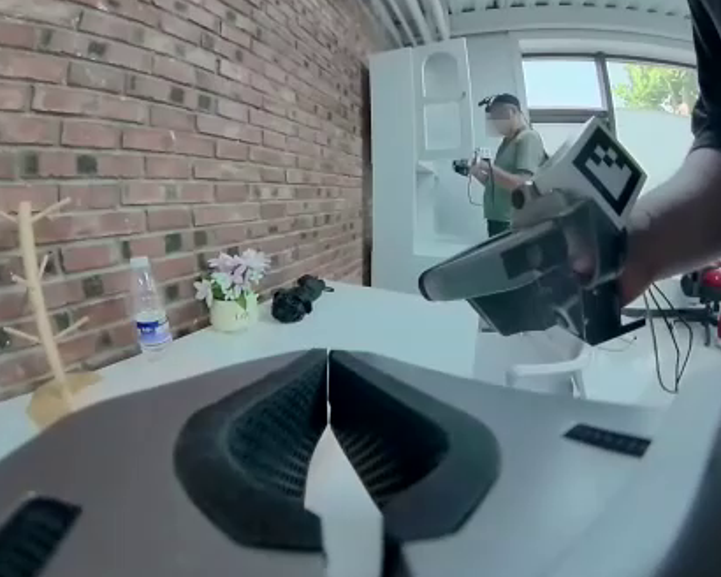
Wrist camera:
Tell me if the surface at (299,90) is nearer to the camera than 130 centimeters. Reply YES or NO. YES
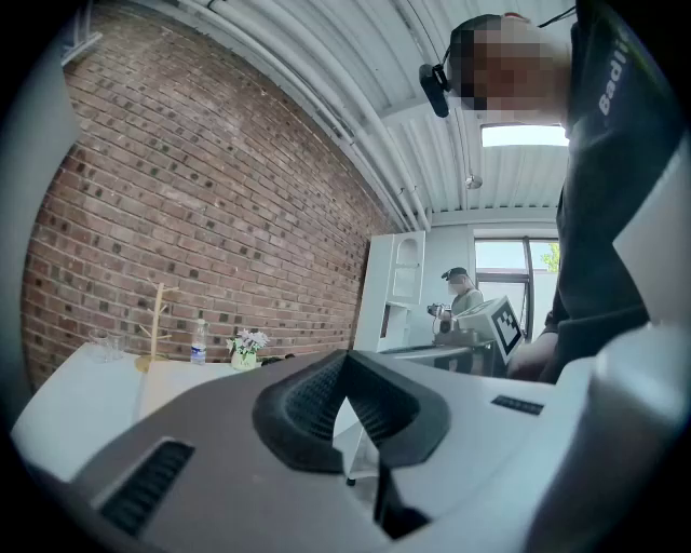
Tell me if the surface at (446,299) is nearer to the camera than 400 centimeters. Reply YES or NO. YES
